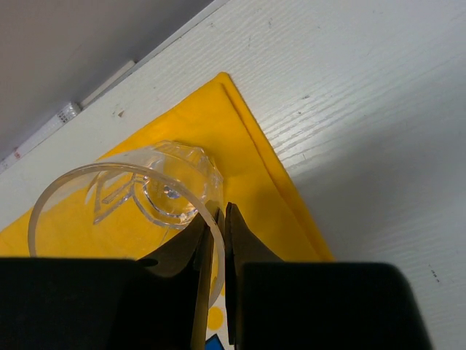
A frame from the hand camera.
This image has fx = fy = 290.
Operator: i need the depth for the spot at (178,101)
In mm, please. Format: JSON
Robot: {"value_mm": 208}
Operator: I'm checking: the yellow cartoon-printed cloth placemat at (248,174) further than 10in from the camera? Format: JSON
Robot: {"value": false}
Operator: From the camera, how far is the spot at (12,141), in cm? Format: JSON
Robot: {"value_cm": 26.7}
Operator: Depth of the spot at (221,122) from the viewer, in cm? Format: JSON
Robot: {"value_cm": 19.6}
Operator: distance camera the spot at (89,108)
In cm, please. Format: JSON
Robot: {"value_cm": 23.7}
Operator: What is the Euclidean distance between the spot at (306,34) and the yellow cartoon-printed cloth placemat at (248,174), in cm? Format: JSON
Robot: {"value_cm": 9.5}
